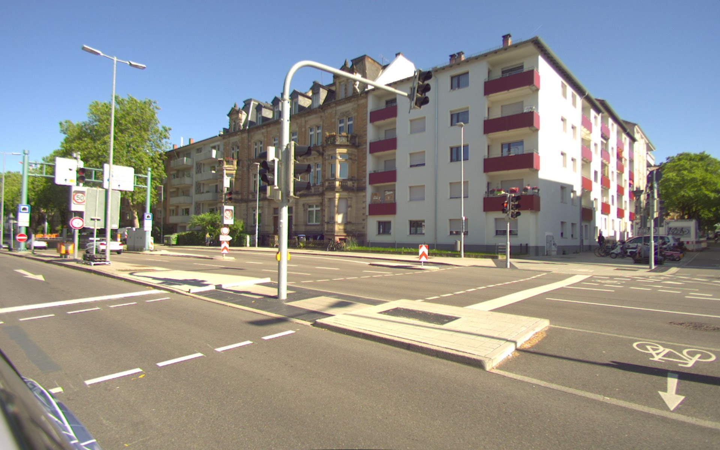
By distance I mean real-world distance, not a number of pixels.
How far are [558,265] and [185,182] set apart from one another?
50474 mm

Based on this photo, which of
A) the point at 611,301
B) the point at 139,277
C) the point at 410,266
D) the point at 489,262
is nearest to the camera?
the point at 611,301

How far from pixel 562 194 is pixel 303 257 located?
21.6 meters

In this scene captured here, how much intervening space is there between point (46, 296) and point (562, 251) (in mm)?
31333

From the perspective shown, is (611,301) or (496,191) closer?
(611,301)

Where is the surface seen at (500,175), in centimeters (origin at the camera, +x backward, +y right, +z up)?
(-2756, 1074, 343)

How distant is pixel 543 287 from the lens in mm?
10813

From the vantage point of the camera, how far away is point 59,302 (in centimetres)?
795

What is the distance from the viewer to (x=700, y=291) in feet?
33.8

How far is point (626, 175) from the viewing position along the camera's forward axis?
49635 mm

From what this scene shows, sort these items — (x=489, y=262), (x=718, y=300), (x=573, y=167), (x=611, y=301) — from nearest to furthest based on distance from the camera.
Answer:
1. (x=611, y=301)
2. (x=718, y=300)
3. (x=489, y=262)
4. (x=573, y=167)

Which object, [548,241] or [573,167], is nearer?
[548,241]

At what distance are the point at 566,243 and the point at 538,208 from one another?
674 cm

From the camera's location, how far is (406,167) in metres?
31.4

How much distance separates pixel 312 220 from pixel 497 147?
19.9 meters

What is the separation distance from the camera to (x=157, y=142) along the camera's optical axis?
5441 cm

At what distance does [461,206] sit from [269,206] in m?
25.2

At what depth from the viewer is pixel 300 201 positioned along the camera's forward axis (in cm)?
4002

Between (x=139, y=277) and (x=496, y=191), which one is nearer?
(x=139, y=277)

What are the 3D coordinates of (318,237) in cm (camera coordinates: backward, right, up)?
(-3820, -368, -136)

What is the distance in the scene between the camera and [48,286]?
33.4ft

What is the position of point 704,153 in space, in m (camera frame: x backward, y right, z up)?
(-64.08, 60.00, 11.72)

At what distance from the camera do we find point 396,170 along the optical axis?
32.0 metres
